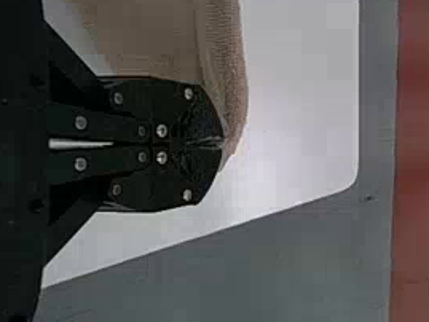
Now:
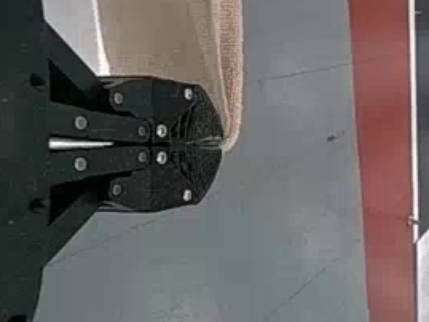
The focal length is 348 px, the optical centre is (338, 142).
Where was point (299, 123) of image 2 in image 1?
hidden
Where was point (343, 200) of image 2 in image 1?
[374, 260]
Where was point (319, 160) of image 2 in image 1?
[358, 218]
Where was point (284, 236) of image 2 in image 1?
[319, 292]
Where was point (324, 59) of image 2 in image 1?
[372, 123]
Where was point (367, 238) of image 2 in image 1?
[392, 303]
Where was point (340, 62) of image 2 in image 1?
[385, 127]
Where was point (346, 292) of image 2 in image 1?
out of view
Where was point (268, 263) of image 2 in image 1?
[302, 319]
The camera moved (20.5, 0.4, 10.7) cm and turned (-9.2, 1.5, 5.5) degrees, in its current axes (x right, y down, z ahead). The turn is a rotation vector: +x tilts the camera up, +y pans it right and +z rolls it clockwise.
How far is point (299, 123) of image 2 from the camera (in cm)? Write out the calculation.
Same point in image 1: hidden, so can't triangulate
Estimated depth ≈ 187.0 cm
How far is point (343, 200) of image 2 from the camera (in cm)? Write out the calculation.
Same point in image 1: (374, 260)
Lens distortion: small
With the camera's turn undone = (374, 260) rotated by (9.2, -1.5, -5.5) degrees = (372, 197)
Disparity in x = 372 - 343 = 29 px
Pixels from centre = 372 - 338 = 34 px
Depth = (focal length · move right - pixels from centre · move ahead) / disparity = (348 · 20.5 - 34 · 10.7) / 29 = (7134 - 363.8) / 29 = 6770.2 / 29 = 233.5 cm
